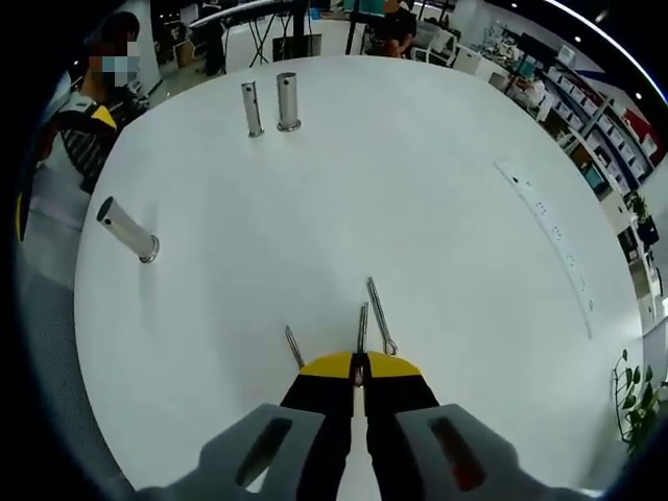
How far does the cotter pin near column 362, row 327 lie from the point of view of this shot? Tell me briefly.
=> Looks like 13.2 cm.
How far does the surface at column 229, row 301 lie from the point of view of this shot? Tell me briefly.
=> Looks like 12.8 cm.
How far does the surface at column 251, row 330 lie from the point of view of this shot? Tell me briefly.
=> Looks like 12.2 cm.
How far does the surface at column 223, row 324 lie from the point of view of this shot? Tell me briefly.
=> Looks like 12.1 cm.
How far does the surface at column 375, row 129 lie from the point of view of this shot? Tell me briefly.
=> Looks like 22.2 cm.
